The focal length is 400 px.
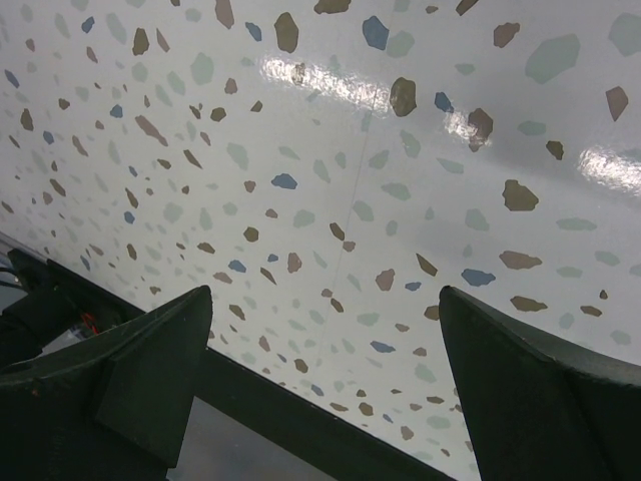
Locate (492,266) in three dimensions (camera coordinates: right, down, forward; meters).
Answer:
(0.094, 0.011, 0.226)

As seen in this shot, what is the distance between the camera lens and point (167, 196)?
12.64 inches

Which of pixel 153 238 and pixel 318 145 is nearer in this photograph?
pixel 318 145

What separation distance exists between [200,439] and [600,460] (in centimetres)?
60.4

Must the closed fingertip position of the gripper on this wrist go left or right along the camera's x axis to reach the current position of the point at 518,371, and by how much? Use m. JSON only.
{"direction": "right", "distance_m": 0.044}

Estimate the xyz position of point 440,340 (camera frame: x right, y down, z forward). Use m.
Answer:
(0.078, 0.065, 0.274)

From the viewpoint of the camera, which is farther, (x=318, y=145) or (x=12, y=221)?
(x=12, y=221)

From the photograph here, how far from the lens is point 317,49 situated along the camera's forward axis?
204 mm

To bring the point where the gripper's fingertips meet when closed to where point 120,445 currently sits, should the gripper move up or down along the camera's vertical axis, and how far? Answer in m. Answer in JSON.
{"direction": "down", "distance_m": 0.025}

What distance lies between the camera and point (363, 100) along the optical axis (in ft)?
0.682

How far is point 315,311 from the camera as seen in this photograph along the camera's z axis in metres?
0.316

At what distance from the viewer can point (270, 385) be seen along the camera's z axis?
40.5 cm

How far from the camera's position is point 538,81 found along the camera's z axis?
0.170m

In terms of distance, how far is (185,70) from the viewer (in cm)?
24.8

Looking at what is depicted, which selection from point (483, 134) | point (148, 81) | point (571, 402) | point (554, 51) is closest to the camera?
point (571, 402)

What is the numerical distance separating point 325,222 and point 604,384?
0.212 m

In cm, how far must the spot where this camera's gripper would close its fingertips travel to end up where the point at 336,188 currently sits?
11.0

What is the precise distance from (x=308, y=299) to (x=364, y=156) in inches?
5.15

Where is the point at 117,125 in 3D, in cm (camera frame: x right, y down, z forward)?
(-16.4, -9.4, 30.3)

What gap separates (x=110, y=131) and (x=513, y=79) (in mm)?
291

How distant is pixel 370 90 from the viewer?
0.204 meters

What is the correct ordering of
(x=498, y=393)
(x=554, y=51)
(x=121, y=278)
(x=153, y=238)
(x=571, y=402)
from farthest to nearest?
(x=121, y=278), (x=153, y=238), (x=554, y=51), (x=498, y=393), (x=571, y=402)

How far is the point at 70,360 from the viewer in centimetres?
7.7

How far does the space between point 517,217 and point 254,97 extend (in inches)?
6.47

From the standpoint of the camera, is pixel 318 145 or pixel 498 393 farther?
pixel 318 145

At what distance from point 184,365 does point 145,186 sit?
0.820 feet

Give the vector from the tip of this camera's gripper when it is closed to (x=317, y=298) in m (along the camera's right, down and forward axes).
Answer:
(-0.007, 0.022, 0.157)
